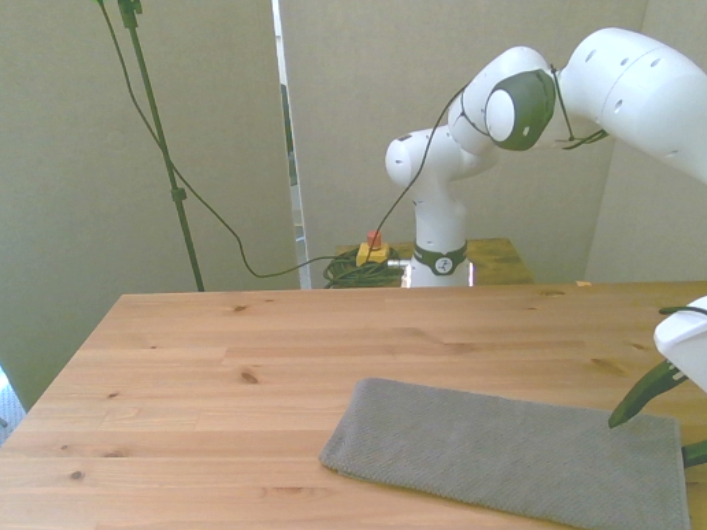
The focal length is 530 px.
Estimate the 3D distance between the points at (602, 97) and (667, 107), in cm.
8.1
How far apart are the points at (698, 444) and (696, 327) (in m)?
0.163
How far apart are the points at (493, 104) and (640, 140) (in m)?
0.208
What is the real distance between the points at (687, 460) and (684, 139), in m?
0.366
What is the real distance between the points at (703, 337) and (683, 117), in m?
0.265
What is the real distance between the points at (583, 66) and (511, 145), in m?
0.133
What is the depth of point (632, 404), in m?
0.572
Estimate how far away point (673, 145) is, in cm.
62.1
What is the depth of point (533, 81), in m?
0.709
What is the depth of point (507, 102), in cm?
72.9
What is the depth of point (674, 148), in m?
0.623
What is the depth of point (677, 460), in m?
0.595
